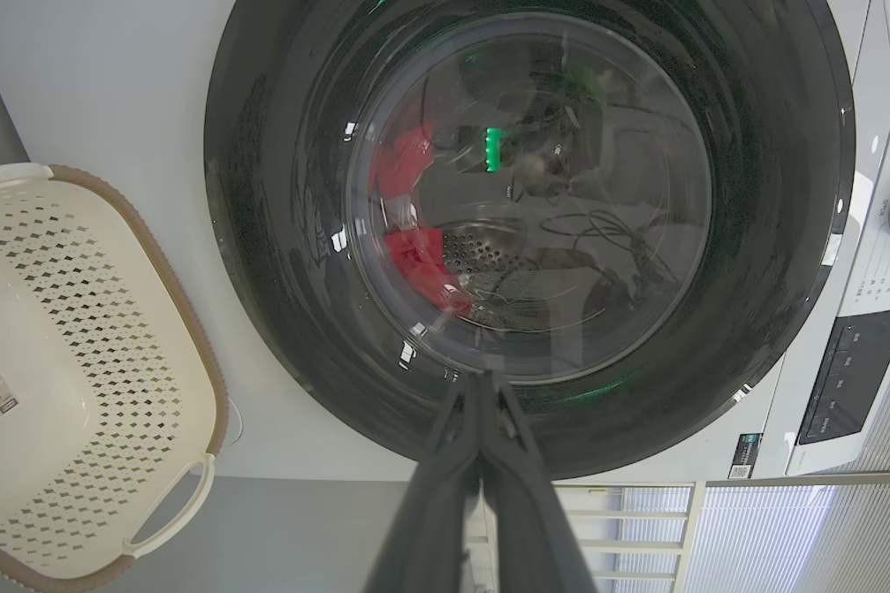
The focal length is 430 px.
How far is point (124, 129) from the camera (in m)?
0.336
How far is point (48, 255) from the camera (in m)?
0.355
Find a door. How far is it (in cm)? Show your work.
Location: (281, 291)
Opposite edges: (216, 239), (828, 239)
Apparent size = 828 - 216 = 612 px
Real size ≈ 43.8 cm
Distance = focal length · real size / apparent size = 430 · 43.8 / 612 = 30.8 cm
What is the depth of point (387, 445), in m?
0.397
